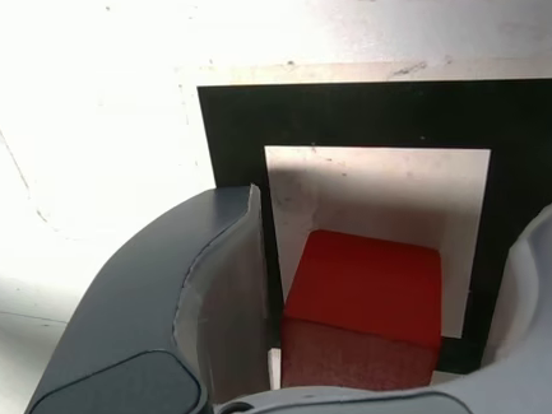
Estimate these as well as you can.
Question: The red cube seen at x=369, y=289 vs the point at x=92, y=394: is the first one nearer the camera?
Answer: No

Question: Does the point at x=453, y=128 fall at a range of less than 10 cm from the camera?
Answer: No

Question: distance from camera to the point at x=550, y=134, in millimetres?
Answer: 126 mm

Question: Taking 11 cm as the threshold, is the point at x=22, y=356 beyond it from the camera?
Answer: Yes

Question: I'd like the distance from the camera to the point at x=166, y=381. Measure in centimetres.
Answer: 6.9 cm

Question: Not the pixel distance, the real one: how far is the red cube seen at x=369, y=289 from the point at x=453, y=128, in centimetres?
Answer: 4.8 cm

